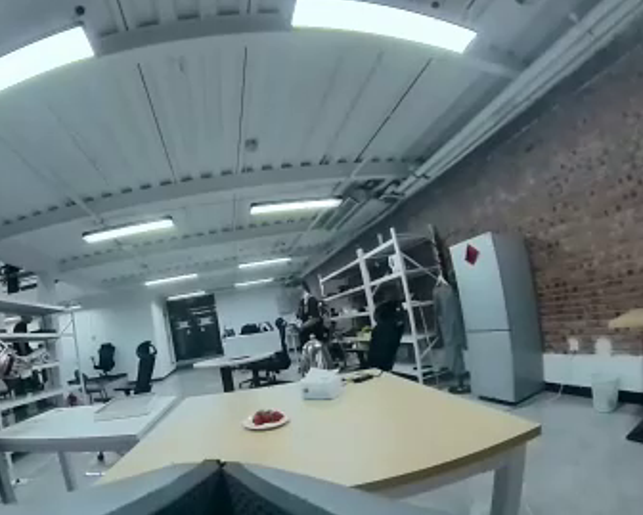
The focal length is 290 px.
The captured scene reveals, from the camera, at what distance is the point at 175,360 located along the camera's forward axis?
4.801 metres

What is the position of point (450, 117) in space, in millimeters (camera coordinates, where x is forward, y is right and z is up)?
(3284, 1479, 1558)

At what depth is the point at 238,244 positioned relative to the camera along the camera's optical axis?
4877 mm

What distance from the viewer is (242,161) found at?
317.9cm

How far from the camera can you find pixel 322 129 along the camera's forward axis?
3.039 meters

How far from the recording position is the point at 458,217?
3.651 m

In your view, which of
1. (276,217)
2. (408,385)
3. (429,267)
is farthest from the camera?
(276,217)

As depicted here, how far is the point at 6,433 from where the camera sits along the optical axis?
570 mm

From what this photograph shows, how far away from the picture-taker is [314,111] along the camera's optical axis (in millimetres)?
2747

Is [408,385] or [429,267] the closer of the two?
[408,385]

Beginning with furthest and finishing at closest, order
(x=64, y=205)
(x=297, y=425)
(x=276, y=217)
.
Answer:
(x=276, y=217)
(x=64, y=205)
(x=297, y=425)

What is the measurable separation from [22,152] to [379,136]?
3612 millimetres

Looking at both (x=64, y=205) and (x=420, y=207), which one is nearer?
(x=64, y=205)

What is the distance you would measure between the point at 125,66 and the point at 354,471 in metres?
2.434

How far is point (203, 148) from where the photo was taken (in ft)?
8.972

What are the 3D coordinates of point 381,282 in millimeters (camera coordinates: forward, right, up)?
(4246, 852, -335)

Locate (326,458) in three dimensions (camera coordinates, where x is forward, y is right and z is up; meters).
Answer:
(0.535, 0.034, -0.417)

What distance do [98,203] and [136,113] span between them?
1375mm

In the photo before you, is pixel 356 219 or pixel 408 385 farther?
pixel 356 219

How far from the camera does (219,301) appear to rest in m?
5.241

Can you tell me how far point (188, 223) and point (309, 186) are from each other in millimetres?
1884

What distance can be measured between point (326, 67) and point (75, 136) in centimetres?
211.2

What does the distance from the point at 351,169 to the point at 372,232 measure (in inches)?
69.35
